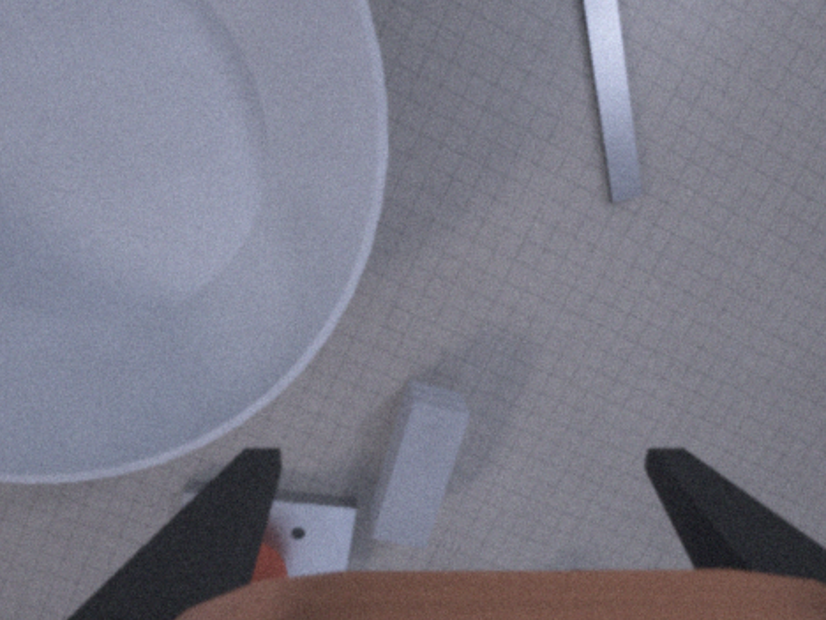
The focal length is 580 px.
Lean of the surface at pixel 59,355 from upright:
51°
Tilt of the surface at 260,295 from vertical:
49°
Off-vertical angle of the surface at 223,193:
90°
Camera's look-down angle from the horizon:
77°
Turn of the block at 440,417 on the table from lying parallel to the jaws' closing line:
74°
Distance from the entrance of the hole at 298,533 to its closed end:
5 millimetres
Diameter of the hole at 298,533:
6 millimetres
